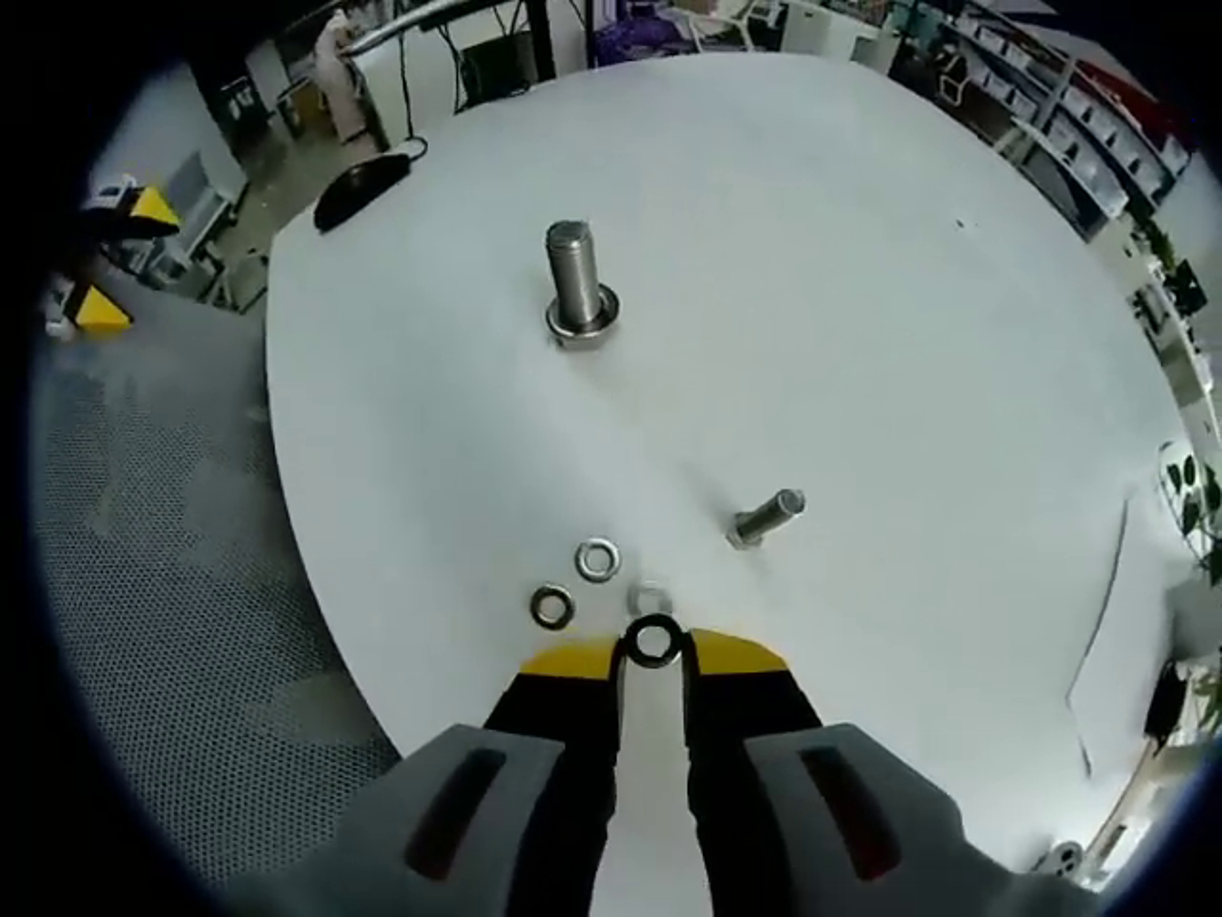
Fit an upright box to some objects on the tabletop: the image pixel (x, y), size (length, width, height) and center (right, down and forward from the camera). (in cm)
- large silver bolt: [749, 528], [1.1, 1.1, 6.0], [5.3, 2.4, 13.9] cm
- large silver bolt: [583, 312], [3.5, 2.6, 6.8], [-1.5, -7.3, 17.1] cm

